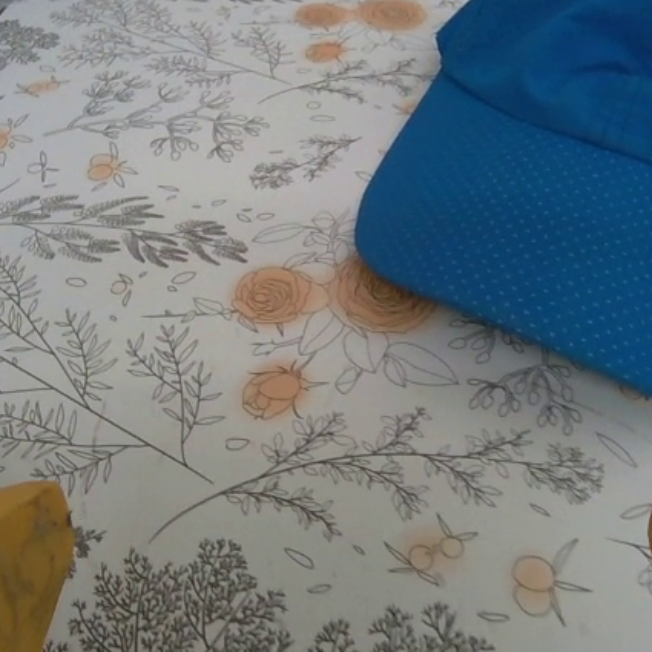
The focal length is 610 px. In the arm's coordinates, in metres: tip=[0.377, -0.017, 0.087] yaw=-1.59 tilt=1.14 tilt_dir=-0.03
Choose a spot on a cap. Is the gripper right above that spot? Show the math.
Cap: at (609, 177)
Going straight down, the gripper lands at: (354, 619)
Offset right in the image ~ 0.087 m
Offset up in the image ~ 0.125 m
Image right, in the arm's axes = (cos(yaw), sin(yaw)) = (cos(-1.59), sin(-1.59)) = (-0.019, -1.000)
Image up, in the arm's axes = (-sin(yaw), cos(yaw)) = (1.000, -0.019)
Move = offset right * image right + offset up * image up = 0.087 * (-0.019, -1.000) + 0.125 * (1.000, -0.019) = (0.123, -0.089) m
Target = tip + move = (0.377, -0.017) + (0.123, -0.089) = (0.500, -0.106) m
Length of the move = sqrt(0.123**2 + (-0.089)**2) = 0.152 m
Lined up (within 0.02 m)? 0.152 >= 0.02, so no
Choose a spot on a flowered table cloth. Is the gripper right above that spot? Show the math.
Flowered table cloth: at (123, 306)
Going straight down, the gripper lands at: (354, 619)
Offset right in the image ~ -0.083 m
Offset up in the image ~ 0.100 m
Image right, in the arm's axes = (cos(yaw), sin(yaw)) = (cos(-1.59), sin(-1.59)) = (-0.019, -1.000)
Image up, in the arm's axes = (-sin(yaw), cos(yaw)) = (1.000, -0.019)
Move = offset right * image right + offset up * image up = -0.083 * (-0.019, -1.000) + 0.100 * (1.000, -0.019) = (0.102, 0.081) m
Target = tip + move = (0.377, -0.017) + (0.102, 0.081) = (0.479, 0.064) m
Length of the move = sqrt(0.102**2 + 0.081**2) = 0.130 m
Lined up (within 0.02 m)? 0.130 >= 0.02, so no
